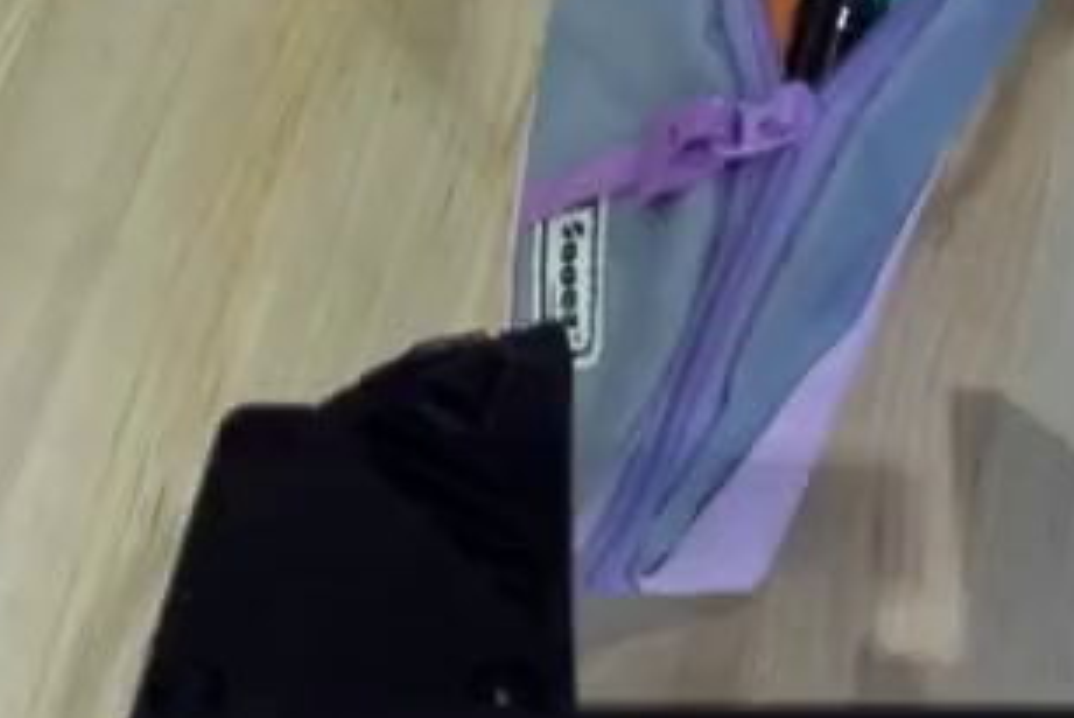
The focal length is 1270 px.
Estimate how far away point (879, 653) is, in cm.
30.1
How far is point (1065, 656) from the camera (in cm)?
30.0
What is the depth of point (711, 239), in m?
0.237
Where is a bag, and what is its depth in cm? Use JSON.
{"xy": [729, 180], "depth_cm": 23.8}
